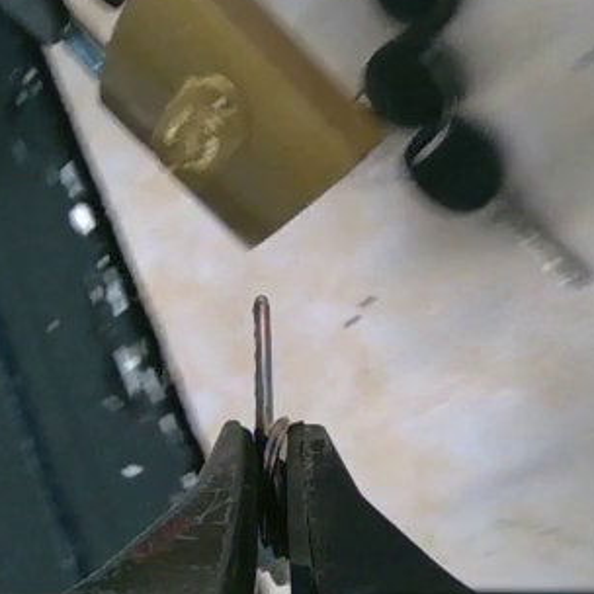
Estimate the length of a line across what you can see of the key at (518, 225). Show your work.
True size ≈ 6.2 cm
Opposite edges: (424, 131), (579, 286)
Apparent size = sqrt((579 - 424)^2 + (286 - 131)^2) = 219 px
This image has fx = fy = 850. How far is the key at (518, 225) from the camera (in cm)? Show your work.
Depth = focal length * true size / apparent size = 850 * 6.2 / 219 = 24.1 cm
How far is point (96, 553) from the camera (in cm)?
30.8
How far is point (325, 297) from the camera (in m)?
0.268
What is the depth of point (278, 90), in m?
0.148
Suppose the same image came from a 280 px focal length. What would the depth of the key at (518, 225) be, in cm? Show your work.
Depth = focal length * true size / apparent size = 280 * 6.2 / 219 = 7.9 cm
